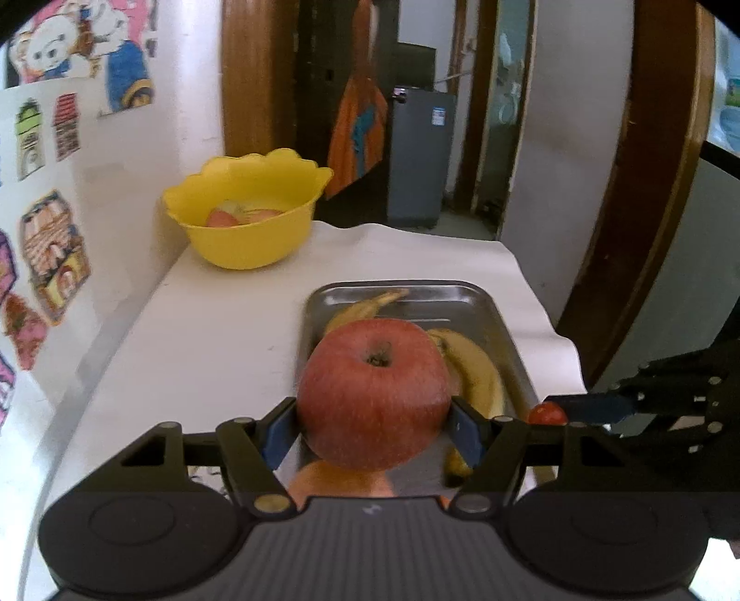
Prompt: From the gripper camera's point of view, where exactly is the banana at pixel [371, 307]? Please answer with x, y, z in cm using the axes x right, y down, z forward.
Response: (-0.2, -1.0, 33.0)

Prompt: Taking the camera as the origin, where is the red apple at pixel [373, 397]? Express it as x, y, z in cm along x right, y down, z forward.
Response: (0.0, 2.8, 12.0)

